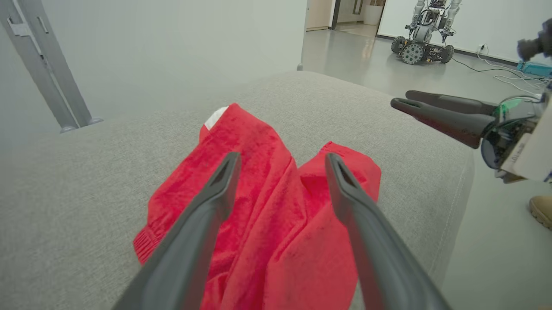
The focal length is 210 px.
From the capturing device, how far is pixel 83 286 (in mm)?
146

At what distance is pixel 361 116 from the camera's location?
1.313 feet

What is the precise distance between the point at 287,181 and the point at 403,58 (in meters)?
2.86

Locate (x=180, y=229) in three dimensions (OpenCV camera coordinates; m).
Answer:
(-0.030, 0.025, 0.065)

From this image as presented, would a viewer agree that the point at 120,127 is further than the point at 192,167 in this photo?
Yes

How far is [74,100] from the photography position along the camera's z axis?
54.3 cm

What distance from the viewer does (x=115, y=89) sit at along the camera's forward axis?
601 millimetres

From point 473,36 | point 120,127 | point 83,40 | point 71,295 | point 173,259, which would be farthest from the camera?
point 473,36

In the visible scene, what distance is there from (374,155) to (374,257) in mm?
272

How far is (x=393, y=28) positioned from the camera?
3136mm

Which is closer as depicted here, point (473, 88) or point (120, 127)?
point (120, 127)

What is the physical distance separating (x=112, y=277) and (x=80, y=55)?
61.6 centimetres

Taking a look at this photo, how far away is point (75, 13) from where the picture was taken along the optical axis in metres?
0.47

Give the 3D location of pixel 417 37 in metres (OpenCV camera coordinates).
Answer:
(1.506, -1.190, 2.186)

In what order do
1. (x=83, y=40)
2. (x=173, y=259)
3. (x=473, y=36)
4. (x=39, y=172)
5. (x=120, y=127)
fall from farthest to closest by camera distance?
(x=473, y=36) → (x=83, y=40) → (x=120, y=127) → (x=39, y=172) → (x=173, y=259)

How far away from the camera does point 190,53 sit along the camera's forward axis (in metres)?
0.71

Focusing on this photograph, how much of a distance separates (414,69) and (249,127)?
8.795 feet

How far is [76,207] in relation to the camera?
0.20m

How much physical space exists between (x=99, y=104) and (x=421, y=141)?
79.7 centimetres

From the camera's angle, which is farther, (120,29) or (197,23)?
(197,23)

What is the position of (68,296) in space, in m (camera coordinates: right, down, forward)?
(-0.148, 0.106, 0.140)

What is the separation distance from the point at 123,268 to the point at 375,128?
15.03 inches

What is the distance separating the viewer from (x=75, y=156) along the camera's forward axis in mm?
256
